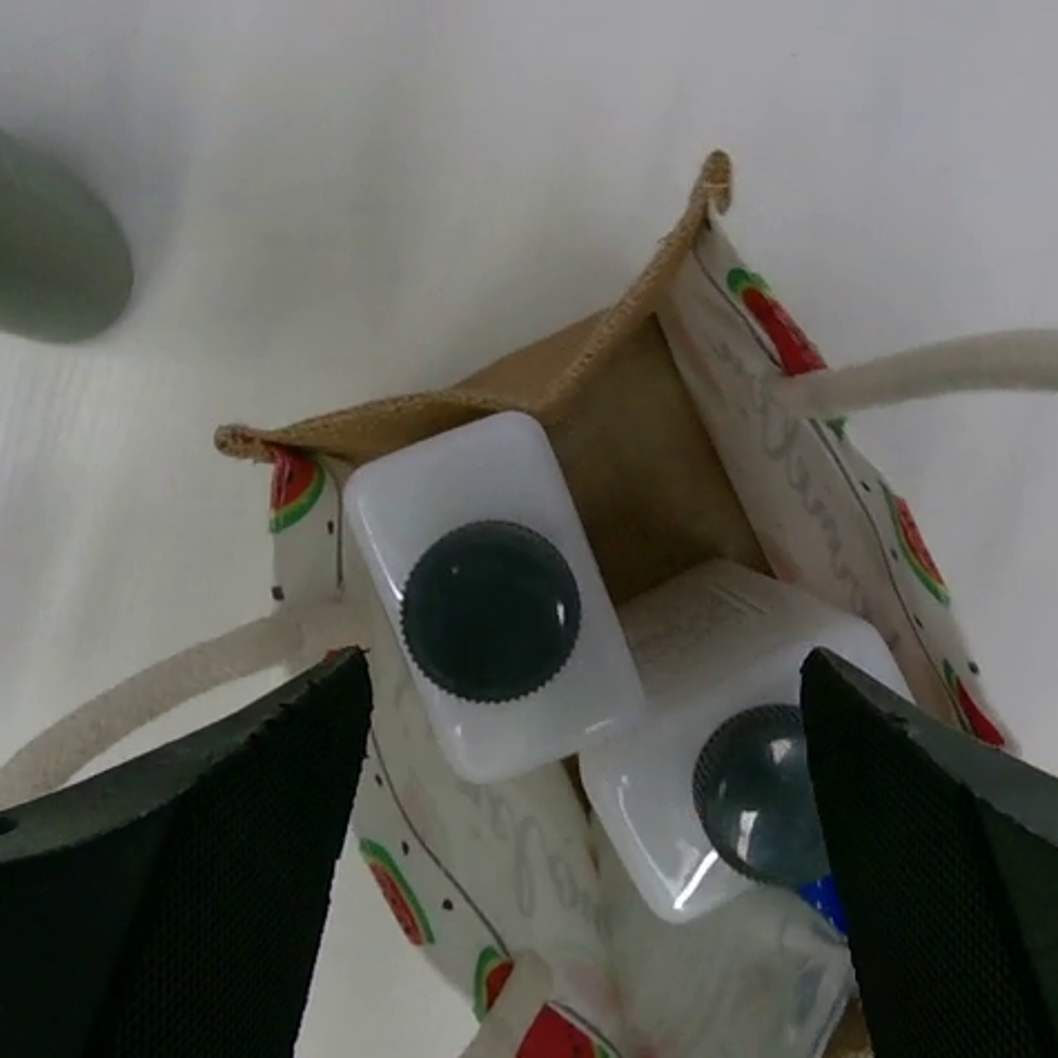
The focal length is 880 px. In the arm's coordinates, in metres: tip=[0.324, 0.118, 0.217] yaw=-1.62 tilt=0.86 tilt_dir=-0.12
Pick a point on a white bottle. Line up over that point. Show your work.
White bottle: at (462, 517)
Going straight down, the gripper lands at: (575, 644)
Error right in the image ~ -0.022 m
Error up in the image ~ 0.025 m
Image right, in the arm's axes = (cos(yaw), sin(yaw)) = (cos(-1.62), sin(-1.62)) = (-0.049, -0.999)
Image up, in the arm's axes = (-sin(yaw), cos(yaw)) = (0.999, -0.049)
Move = error right * image right + error up * image up = -0.022 * (-0.049, -0.999) + 0.025 * (0.999, -0.049) = (0.026, 0.021) m
Goal = tip + move = (0.324, 0.118) + (0.026, 0.021) = (0.350, 0.139) m
Distance to move = sqrt(0.026**2 + 0.021**2) = 0.033 m
Lined up before the move (within 0.02 m)? 0.033 >= 0.02, so no
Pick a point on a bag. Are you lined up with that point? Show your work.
Bag: at (689, 410)
Going straight down, the gripper lands at: (575, 644)
Error right in the image ~ 0.054 m
Error up in the image ~ 0.069 m
Image right, in the arm's axes = (cos(yaw), sin(yaw)) = (cos(-1.62), sin(-1.62)) = (-0.049, -0.999)
Image up, in the arm's axes = (-sin(yaw), cos(yaw)) = (0.999, -0.049)
Move = error right * image right + error up * image up = 0.054 * (-0.049, -0.999) + 0.069 * (0.999, -0.049) = (0.066, -0.057) m
Goal = tip + move = (0.324, 0.118) + (0.066, -0.057) = (0.390, 0.061) m
Distance to move = sqrt(0.066**2 + (-0.057)**2) = 0.087 m
Lined up (within 0.02 m)? 0.087 >= 0.02, so no
